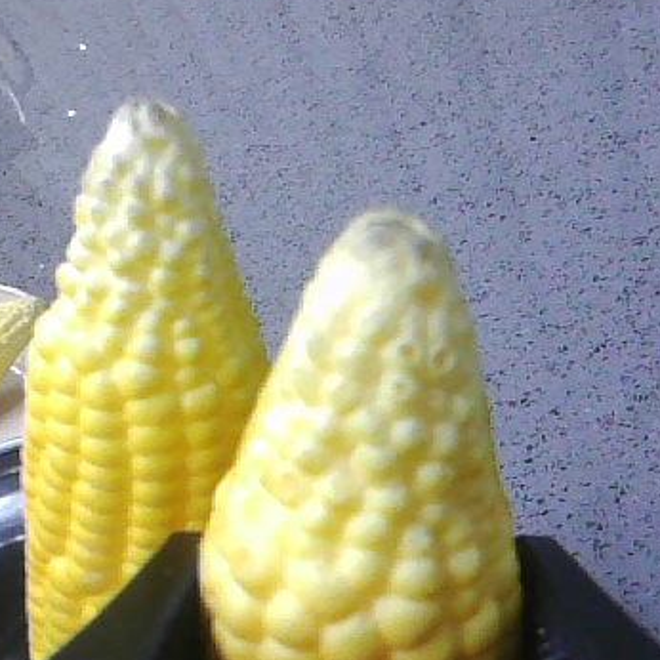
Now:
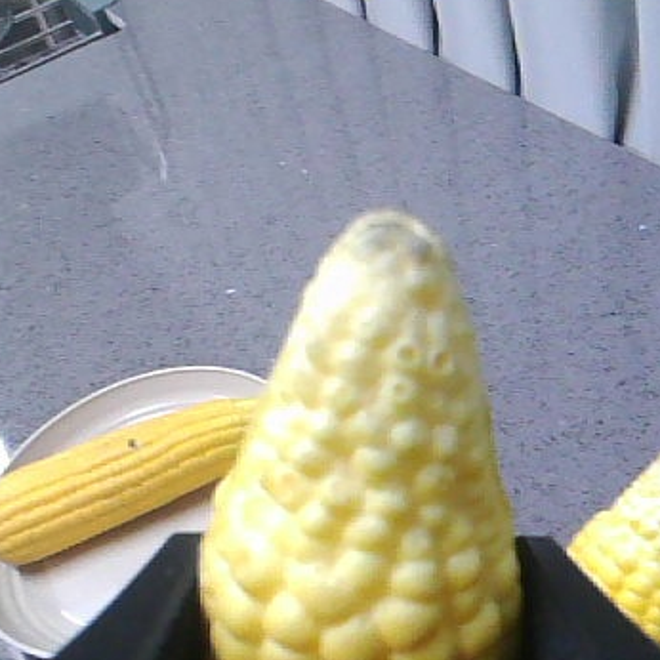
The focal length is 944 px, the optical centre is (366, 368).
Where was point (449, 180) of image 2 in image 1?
[240, 20]
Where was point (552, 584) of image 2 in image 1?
on the gripper
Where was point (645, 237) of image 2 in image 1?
[458, 29]
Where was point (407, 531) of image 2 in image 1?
moved
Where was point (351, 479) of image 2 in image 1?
moved
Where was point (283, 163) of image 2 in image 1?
[61, 47]
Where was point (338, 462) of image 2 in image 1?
moved
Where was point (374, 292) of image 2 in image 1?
moved
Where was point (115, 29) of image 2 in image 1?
out of view
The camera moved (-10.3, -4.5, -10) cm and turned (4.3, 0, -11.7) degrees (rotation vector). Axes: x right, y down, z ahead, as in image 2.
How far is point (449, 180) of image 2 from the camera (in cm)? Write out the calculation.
In image 1: (240, 20)
Lens distortion: small
Without the rotation = (240, 20) rotated by (-4.3, 0, 11.7) degrees = (307, 80)
Disparity in x = 307 - 449 = -142 px
Pixels from centre = 307 - 366 = -59 px
Depth = (focal length × move right - pixels from centre × move ahead) / disparity = (944 × (-10.3) - (-59) × (-10)) / (-142) = (-9723.2 - 590) / (-142) = -10313.2 / (-142) = 72.6 cm
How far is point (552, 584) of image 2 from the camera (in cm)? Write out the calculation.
In image 1: it moves with the camera, so can't triangulate
Depth ≈ 10.3 cm
